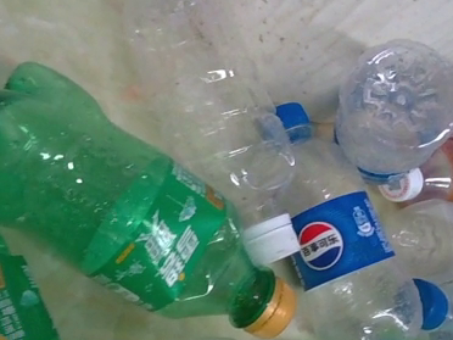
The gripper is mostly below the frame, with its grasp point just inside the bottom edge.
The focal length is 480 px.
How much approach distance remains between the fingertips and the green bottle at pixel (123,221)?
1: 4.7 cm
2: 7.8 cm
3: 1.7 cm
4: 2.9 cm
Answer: 2
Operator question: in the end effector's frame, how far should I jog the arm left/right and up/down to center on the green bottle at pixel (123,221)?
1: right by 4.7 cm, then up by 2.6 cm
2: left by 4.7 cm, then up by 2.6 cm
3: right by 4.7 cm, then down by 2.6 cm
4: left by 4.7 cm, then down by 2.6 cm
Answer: 4
